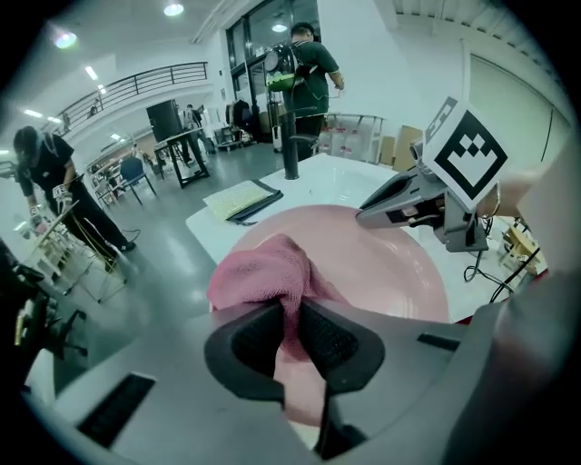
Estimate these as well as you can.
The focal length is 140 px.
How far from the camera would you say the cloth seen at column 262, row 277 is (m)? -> 0.10 meters
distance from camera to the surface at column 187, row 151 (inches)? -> 96 inches
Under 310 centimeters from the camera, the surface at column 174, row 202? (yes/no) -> Yes
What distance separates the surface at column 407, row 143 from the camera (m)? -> 1.65 meters
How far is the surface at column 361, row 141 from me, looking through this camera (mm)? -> 1831 millimeters
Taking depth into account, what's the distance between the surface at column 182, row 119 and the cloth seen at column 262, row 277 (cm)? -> 240 centimeters
